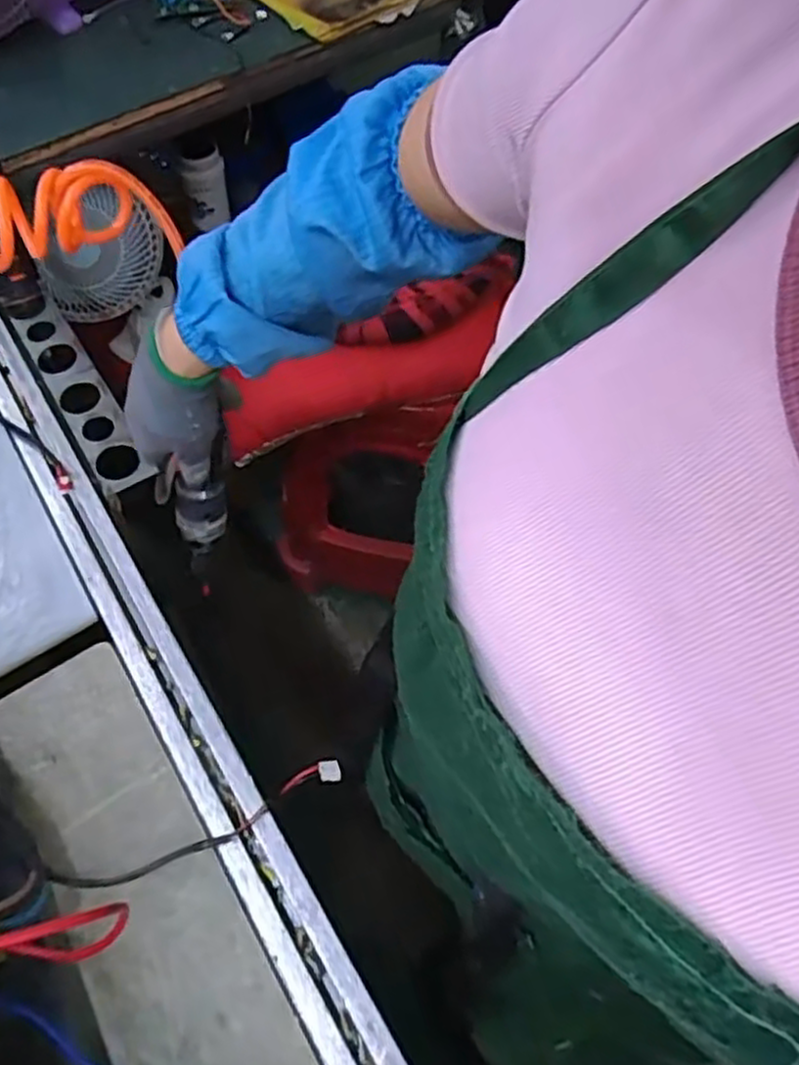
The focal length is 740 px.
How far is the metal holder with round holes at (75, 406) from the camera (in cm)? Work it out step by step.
Opposite edges: (46, 306), (145, 481)
True span: about 19.6 cm
Apparent span = sqrt((145 - 46)^2 + (481 - 306)^2) = 201 px
Depth = focal length * true span / apparent span = 740 * 19.6 / 201 = 72.2 cm
